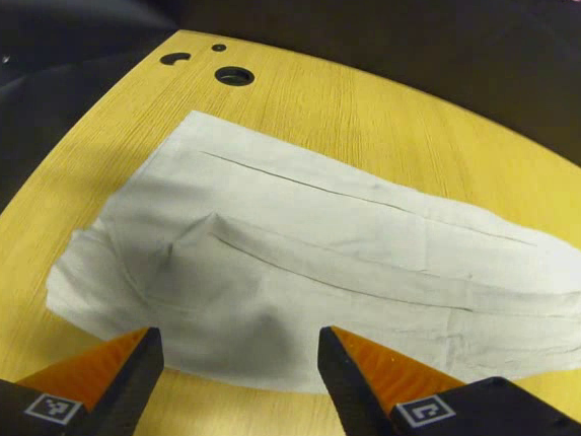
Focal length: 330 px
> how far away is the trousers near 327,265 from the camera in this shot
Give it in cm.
25.7 cm
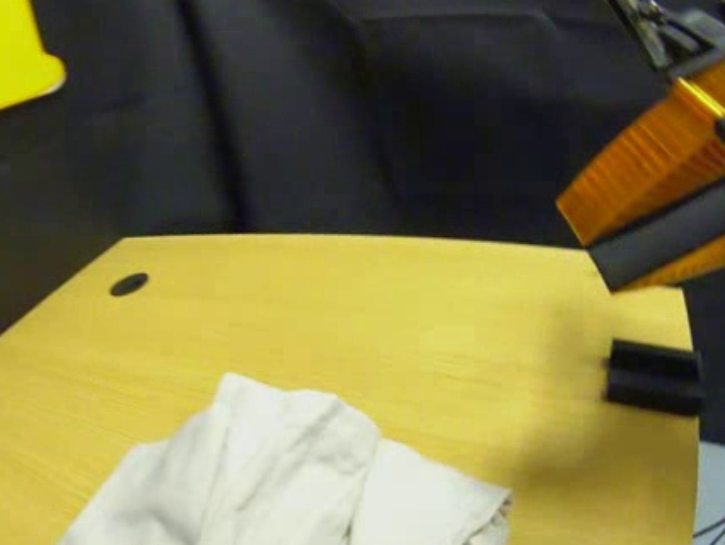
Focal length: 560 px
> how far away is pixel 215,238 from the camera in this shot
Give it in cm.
75.3 cm
